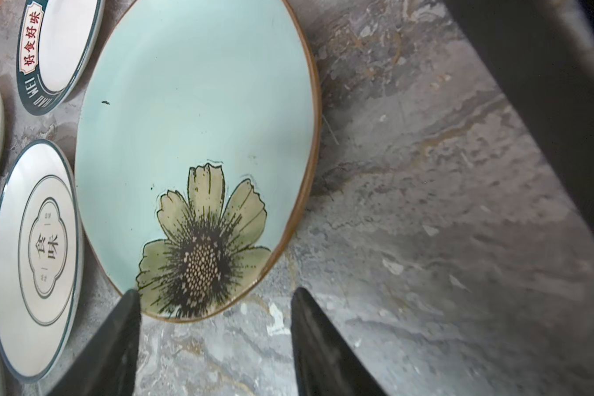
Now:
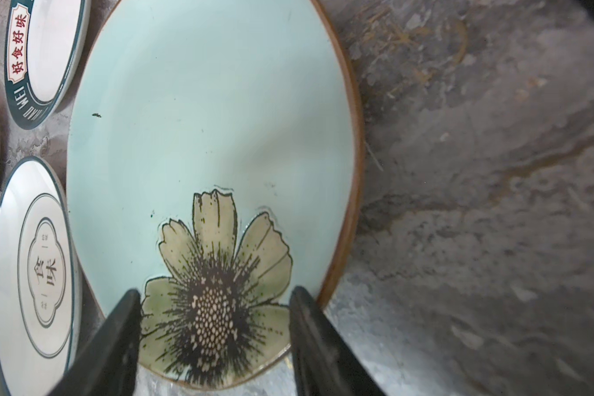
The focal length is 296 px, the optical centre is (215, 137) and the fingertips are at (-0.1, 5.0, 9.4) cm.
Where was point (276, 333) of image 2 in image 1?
[251, 268]
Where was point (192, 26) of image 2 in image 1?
[194, 27]
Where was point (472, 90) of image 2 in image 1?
[403, 83]
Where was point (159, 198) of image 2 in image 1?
[159, 172]
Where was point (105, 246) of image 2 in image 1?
[108, 216]
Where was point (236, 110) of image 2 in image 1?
[228, 97]
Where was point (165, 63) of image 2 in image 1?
[169, 58]
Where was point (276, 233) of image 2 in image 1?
[255, 194]
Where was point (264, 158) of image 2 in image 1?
[248, 136]
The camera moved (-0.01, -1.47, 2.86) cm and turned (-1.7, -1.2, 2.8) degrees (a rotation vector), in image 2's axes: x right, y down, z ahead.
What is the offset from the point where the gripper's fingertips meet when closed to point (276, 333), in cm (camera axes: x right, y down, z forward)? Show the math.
Same point in image 1: (251, 268)
Lens distortion: small
Corrected for the turn = (251, 268) rotated by (1.7, 1.2, -2.8) degrees = (263, 256)
Shift in y = 256 − 333 = -77 px
Pixels from centre = 256 − 137 = 119 px
Depth = (focal length × move down − pixels from centre × move ahead) / shift = (296 × (-1.47) − 119 × 2.86) / (-77) = (-435.12 − 340.34) / (-77) = -775.46 / (-77) = 10.1 cm
Right of the camera ≈ 2.1 cm
Down from the camera ≈ 6.3 cm
Offset = (right, down, depth) − fingertips = (2.1, 6.3, 10.1) − (-0.1, 5.0, 9.4) = (2.2, 1.3, 0.7) cm
Is that point where the fingertips would close? maybe
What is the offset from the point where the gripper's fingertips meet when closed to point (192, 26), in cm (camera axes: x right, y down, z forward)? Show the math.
Same point in image 1: (194, 27)
Lens distortion: small
Corrected for the turn = (194, 27) rotated by (1.7, 1.2, -2.8) degrees = (194, 18)
Shift in y = 18 − 26 = -8 px, too small to triangulate
Depth ≈ 15.8 cm
Right of the camera ≈ -1.2 cm
Down from the camera ≈ -5.6 cm
Offset = (right, down, depth) − fingertips = (-1.2, -5.6, 15.8) − (-0.1, 5.0, 9.4) = (-1.1, -10.6, 6.4) cm
Is that point where the fingertips would close? no
